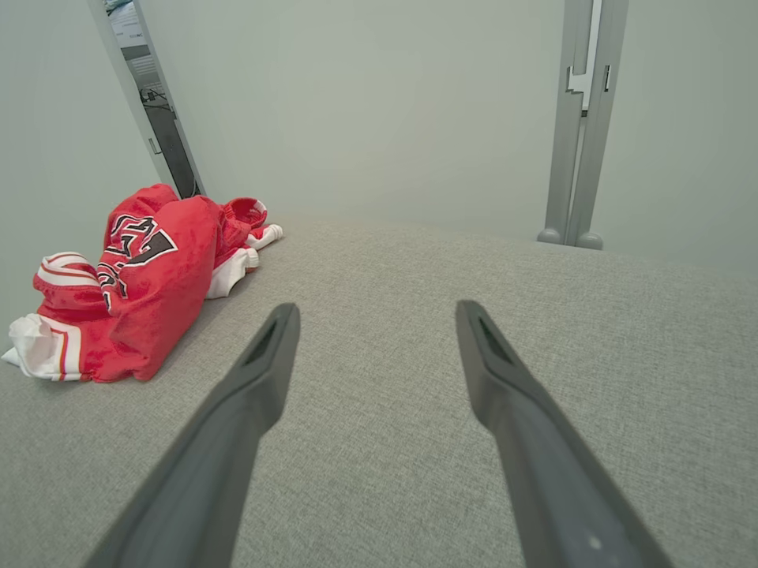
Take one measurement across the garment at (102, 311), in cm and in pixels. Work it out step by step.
Physical size ~ 20.8 cm
Edge pixels: (41, 376), (209, 200)
Size in the image = sqrt((209 - 41)**2 + (376 - 200)**2) = 243 px
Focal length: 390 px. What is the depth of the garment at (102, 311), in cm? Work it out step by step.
Depth = focal length * physical size / size in the image = 390 * 20.8 / 243 = 33.4 cm
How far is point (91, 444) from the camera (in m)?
0.27
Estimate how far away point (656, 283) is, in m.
0.32
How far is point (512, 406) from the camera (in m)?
0.07
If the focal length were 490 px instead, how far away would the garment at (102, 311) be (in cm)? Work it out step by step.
Depth = focal length * physical size / size in the image = 490 * 20.8 / 243 = 41.9 cm
